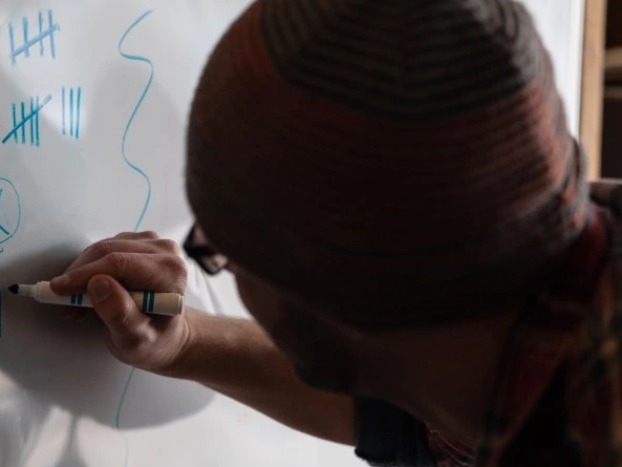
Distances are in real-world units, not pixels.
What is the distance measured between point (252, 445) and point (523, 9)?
64 centimetres

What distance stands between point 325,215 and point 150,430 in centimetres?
53

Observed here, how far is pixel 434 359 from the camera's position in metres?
0.72

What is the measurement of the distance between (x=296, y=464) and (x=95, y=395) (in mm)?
266

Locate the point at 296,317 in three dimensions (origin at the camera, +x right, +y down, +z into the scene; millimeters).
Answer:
(-9, 52, 717)

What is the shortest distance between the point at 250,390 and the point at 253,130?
49cm

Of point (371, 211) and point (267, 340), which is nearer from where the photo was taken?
point (371, 211)

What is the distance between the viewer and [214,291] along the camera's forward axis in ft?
3.73

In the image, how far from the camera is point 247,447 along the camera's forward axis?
1.17 metres

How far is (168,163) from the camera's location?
1.07m

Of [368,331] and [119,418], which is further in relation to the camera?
[119,418]

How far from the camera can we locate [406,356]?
0.72 metres

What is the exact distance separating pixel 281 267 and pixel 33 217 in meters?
0.40

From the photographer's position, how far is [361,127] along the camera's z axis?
0.60 metres

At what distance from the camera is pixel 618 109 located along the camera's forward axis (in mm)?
1735

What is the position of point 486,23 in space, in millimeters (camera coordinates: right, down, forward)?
(94, -112, 618)

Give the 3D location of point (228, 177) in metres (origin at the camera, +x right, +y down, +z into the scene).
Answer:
(-0.05, -0.03, 0.64)

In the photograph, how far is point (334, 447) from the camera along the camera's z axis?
1240mm

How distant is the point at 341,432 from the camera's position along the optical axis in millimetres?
1063

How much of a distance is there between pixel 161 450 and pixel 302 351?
413mm

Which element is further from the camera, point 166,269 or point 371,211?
point 166,269
